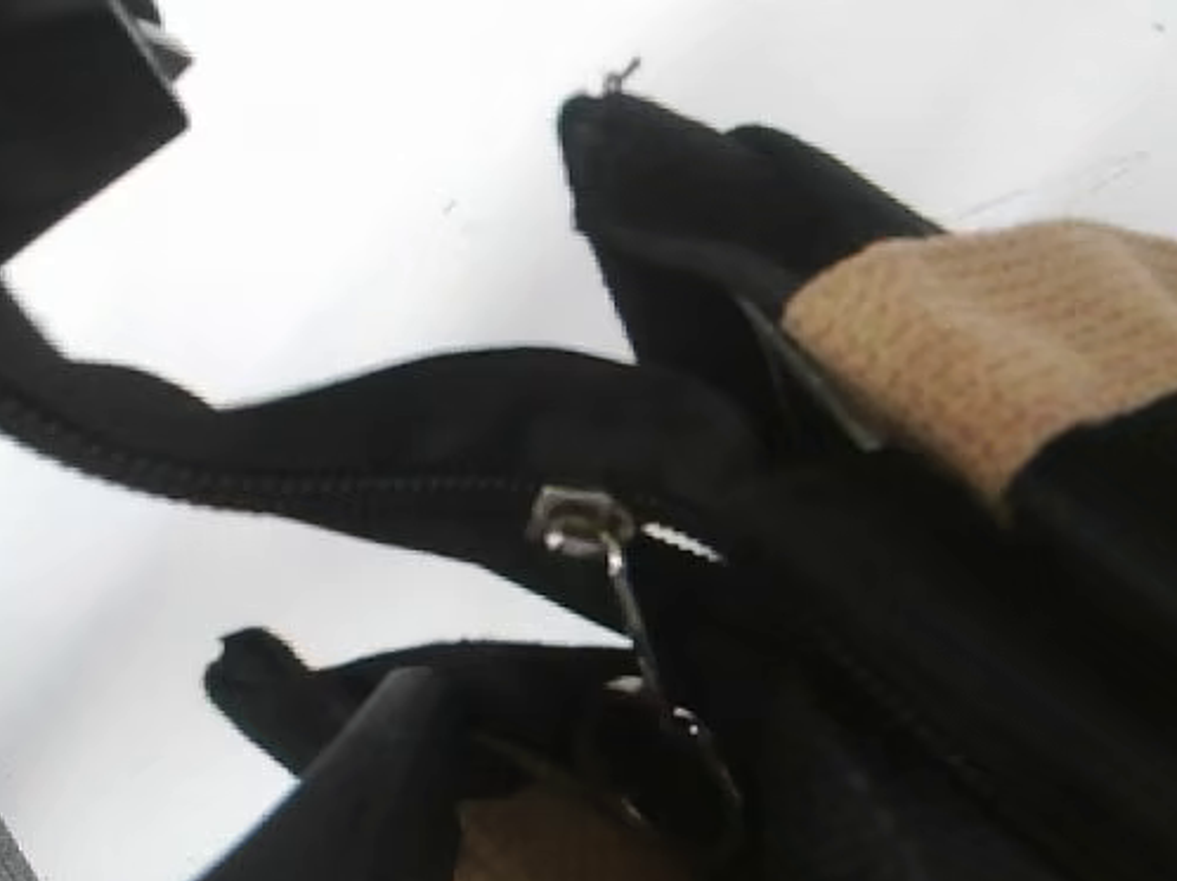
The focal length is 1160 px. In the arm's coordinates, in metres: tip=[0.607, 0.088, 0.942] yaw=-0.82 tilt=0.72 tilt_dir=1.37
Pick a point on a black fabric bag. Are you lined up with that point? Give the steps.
Black fabric bag: pixel (1000, 709)
Going straight down, the gripper lands at: (615, 767)
Error right in the image ≈ 0.041 m
Error up in the image ≈ 0.007 m
Image right, in the arm's axes = (cos(yaw), sin(yaw)) = (cos(-0.82), sin(-0.82)) = (0.682, -0.731)
Image up, in the arm's axes = (-sin(yaw), cos(yaw)) = (0.731, 0.682)
Move = error right × image right + error up × image up = 0.041 × (0.682, -0.731) + 0.007 × (0.731, 0.682) = (0.033, -0.025) m
New position = tip + move = (0.607, 0.088) + (0.033, -0.025) = (0.640, 0.063) m
Length of the move = √(0.033² + (-0.025)²) = 0.041 m
Lined up (within 0.02 m)? 0.041 ≥ 0.02, so no
